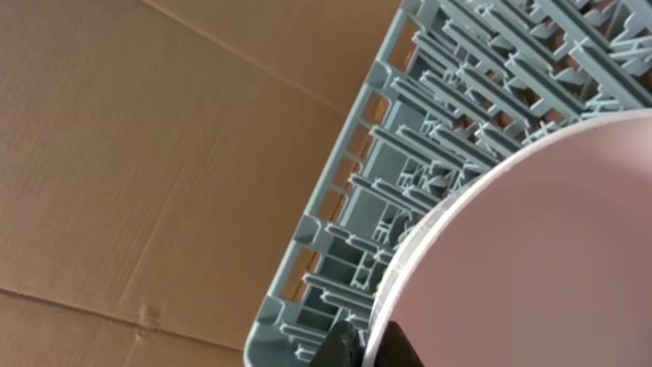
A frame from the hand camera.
Of pixel (598, 236) and pixel (357, 191), the one in front from the camera's view is pixel (598, 236).
Looking at pixel (636, 347) and pixel (98, 245), the camera sits closer to pixel (636, 347).
Going straight from pixel (570, 264) to pixel (598, 236) covers 11 mm.
From the lens, pixel (614, 211) is about 112 mm away.
The Euclidean distance from pixel (614, 211) to pixel (357, 191) measures 363 mm.
Pixel (570, 264) lies at roughly 118 mm from the camera.
The direct distance between pixel (630, 274) and pixel (636, 347) works out to 22 mm.
